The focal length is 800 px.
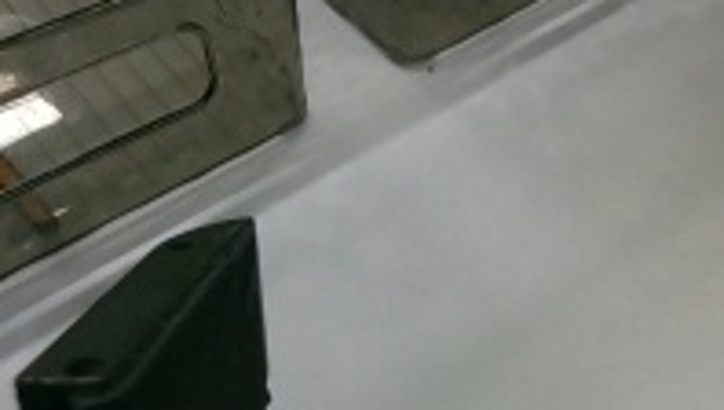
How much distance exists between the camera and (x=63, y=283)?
25.0 centimetres

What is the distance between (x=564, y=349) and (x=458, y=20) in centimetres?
13.3

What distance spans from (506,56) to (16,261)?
18.1cm

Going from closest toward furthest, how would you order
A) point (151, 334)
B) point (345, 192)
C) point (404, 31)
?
point (151, 334), point (345, 192), point (404, 31)

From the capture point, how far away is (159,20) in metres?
0.219

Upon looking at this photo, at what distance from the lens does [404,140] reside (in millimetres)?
280

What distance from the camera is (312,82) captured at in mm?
299

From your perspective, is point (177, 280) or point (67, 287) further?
point (67, 287)

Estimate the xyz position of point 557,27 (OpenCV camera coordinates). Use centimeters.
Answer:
(7.9, -7.2, 31.4)

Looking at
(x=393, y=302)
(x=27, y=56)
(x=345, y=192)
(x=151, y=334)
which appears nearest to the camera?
(x=151, y=334)

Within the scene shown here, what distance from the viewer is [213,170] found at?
27.5 cm

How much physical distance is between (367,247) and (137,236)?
71 mm

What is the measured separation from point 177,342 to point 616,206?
210 mm

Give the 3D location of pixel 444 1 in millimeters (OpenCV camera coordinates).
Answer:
(30, -73, 285)

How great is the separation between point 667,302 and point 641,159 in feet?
0.193

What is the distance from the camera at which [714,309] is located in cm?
23.3

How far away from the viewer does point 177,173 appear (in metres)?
0.263

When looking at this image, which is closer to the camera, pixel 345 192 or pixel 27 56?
pixel 27 56

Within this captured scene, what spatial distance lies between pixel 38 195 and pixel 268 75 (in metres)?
0.075

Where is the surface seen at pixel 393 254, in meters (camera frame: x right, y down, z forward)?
(0.010, 0.016, 0.252)

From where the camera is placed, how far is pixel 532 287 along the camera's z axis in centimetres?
24.2

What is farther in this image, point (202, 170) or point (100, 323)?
point (202, 170)

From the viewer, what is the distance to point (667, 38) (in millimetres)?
309
